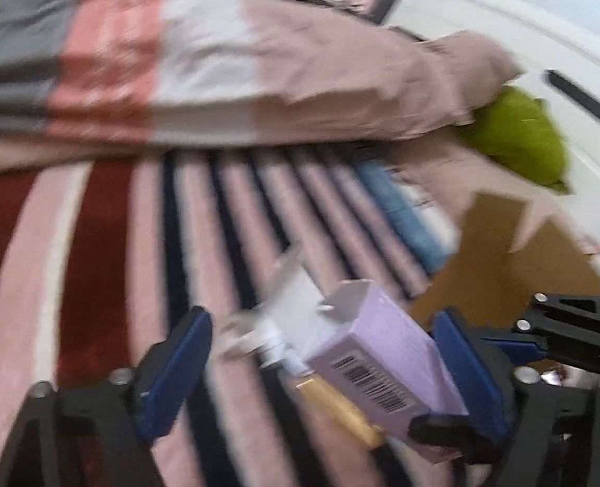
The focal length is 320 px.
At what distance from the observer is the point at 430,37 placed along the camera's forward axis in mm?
1025

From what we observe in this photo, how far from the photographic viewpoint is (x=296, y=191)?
0.487 m

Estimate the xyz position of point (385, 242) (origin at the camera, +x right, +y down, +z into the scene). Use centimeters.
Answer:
(12.4, -0.1, 45.9)

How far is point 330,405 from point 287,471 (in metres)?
0.073

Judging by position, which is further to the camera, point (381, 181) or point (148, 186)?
point (381, 181)

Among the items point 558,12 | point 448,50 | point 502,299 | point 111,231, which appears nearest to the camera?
point 111,231

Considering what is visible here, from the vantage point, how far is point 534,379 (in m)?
0.069

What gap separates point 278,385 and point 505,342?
19.1 cm

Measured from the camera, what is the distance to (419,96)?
0.549m

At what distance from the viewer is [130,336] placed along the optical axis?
9.67 inches

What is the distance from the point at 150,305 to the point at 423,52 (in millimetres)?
654

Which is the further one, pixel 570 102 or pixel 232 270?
pixel 570 102

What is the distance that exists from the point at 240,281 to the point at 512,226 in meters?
0.315

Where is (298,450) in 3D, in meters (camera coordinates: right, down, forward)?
(-0.005, 0.168, 0.223)

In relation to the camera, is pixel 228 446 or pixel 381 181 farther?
pixel 381 181

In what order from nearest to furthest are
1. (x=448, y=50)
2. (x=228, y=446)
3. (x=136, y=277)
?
1. (x=228, y=446)
2. (x=136, y=277)
3. (x=448, y=50)

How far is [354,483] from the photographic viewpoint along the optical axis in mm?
210

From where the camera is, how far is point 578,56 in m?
0.540

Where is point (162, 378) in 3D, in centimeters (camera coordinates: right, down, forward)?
(-3.8, 3.8, 7.8)

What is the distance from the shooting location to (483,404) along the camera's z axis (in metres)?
0.074

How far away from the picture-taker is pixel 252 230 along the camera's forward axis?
395mm

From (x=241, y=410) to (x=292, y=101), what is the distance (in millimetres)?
429

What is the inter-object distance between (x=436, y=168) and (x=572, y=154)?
46.7cm
